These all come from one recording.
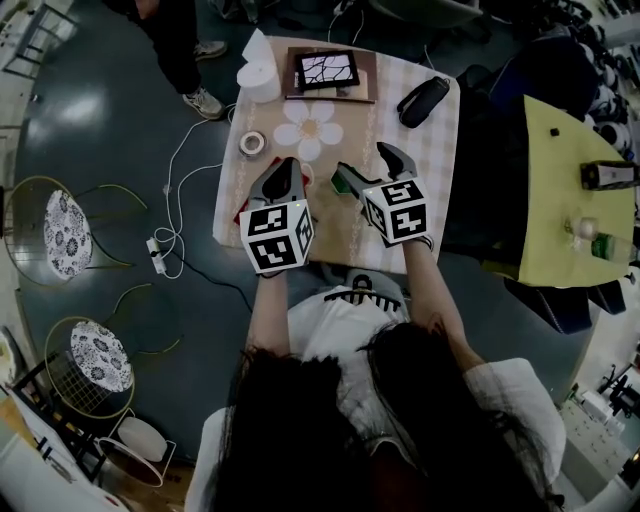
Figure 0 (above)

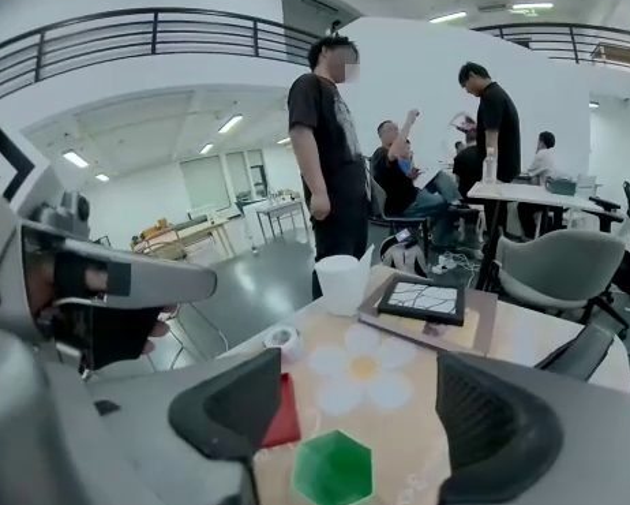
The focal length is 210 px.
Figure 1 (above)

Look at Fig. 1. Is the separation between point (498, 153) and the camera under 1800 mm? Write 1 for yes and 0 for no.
1
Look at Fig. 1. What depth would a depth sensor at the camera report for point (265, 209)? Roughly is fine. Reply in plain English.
Point (265, 209) lies at roughly 3094 mm from the camera.
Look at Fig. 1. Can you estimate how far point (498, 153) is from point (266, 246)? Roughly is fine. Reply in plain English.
The 3D distance between point (266, 246) and point (498, 153) comes to 2934 mm.
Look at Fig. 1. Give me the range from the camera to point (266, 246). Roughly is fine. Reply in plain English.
The distance from the camera to point (266, 246) is 3083 mm.
